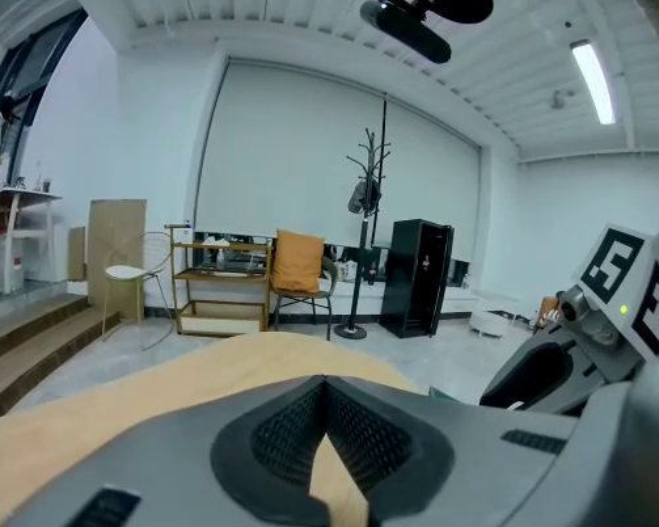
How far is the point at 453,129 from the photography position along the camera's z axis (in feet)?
7.417

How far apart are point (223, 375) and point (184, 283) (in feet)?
4.506

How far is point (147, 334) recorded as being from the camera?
1034 millimetres

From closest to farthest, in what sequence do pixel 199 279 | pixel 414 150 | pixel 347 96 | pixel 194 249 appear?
pixel 199 279
pixel 194 249
pixel 347 96
pixel 414 150

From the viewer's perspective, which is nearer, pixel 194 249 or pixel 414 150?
pixel 194 249

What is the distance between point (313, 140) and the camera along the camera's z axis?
1749mm

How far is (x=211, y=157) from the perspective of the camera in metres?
1.501

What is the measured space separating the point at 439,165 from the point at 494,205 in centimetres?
108.8

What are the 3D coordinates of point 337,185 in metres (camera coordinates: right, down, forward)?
(0.077, -0.756, 1.863)

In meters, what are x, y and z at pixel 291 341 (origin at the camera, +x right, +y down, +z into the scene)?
(-0.103, 0.211, 0.505)

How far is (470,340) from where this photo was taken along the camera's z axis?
166.6 centimetres

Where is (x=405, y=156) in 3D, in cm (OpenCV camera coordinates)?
(86.5, -123.0, 207.0)

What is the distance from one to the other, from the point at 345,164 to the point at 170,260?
1.705 m

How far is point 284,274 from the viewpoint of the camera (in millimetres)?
1385

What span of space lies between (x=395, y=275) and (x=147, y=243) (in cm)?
213.6

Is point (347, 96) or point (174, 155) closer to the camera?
point (174, 155)

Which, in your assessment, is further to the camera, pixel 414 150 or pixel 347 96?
pixel 414 150

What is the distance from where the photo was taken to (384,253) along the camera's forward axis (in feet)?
6.855

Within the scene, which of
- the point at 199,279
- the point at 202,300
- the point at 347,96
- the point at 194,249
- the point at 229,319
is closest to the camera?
the point at 199,279

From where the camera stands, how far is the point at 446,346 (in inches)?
59.50

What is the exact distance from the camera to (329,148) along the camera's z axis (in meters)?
1.802

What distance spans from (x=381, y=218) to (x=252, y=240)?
4.326 ft

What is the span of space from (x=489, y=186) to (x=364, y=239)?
2.390 meters
